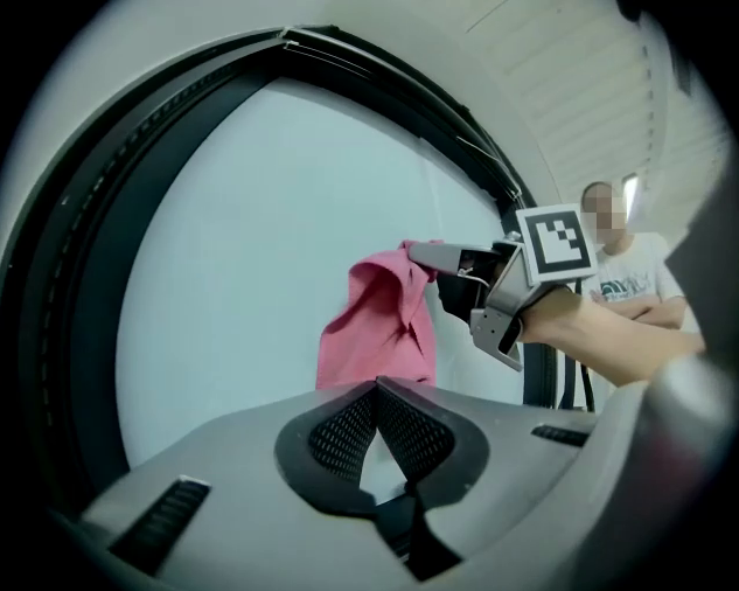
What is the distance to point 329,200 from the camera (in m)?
0.201

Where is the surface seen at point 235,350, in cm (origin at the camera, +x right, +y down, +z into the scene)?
(-11.2, 4.6, 12.3)

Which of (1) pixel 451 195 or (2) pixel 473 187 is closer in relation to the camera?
(1) pixel 451 195

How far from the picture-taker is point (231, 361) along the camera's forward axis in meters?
0.120

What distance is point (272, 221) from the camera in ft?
0.529

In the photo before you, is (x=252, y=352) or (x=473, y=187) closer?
(x=252, y=352)

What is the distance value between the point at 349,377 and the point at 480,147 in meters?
0.637

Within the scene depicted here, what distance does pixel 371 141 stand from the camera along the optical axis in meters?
0.272

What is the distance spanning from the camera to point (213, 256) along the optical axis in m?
0.127

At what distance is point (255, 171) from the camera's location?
0.521 feet

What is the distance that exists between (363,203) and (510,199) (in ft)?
2.165

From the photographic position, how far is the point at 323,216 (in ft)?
0.631

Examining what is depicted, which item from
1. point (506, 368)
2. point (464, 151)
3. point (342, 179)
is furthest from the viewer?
point (464, 151)

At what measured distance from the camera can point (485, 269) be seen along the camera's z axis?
0.155 m

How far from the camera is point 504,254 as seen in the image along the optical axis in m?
0.135

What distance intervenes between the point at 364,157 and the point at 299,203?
16.4 centimetres

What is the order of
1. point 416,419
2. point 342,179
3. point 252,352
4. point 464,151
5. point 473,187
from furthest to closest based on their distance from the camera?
point 473,187, point 464,151, point 342,179, point 252,352, point 416,419

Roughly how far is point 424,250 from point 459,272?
52 mm

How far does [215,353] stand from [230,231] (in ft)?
0.364

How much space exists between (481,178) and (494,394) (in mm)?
655

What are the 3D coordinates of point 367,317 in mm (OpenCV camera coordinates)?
(-3, 24, 190)

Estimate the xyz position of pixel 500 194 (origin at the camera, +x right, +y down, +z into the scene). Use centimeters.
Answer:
(50.1, -39.1, 52.5)
